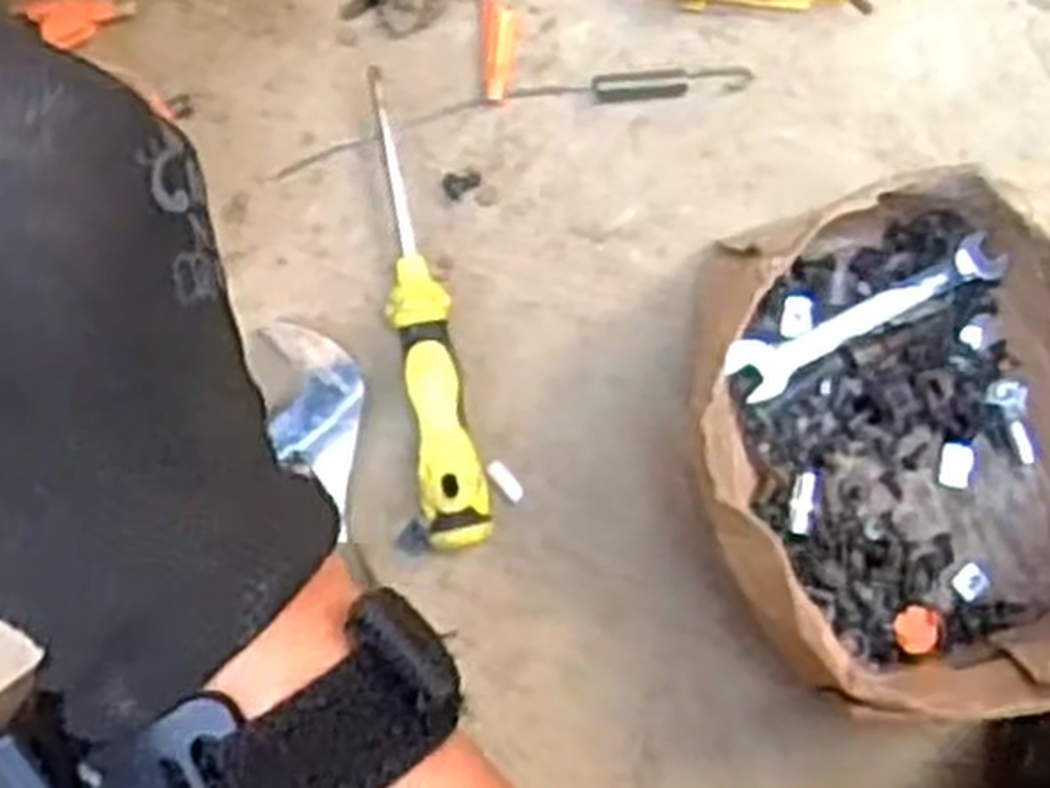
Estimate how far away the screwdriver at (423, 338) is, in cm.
57.7
